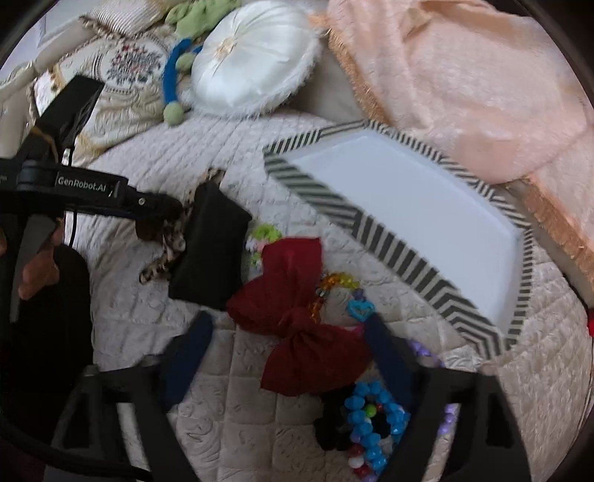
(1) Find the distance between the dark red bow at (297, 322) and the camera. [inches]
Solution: 5.1 inches
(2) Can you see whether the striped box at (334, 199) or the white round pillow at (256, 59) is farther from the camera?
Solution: The white round pillow
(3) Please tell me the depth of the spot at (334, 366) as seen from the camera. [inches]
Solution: 4.3 inches
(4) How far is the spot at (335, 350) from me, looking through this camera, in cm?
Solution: 11.1 centimetres
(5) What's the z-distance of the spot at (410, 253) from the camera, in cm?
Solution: 15.6 centimetres
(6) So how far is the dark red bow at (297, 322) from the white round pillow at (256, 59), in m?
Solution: 0.482 metres
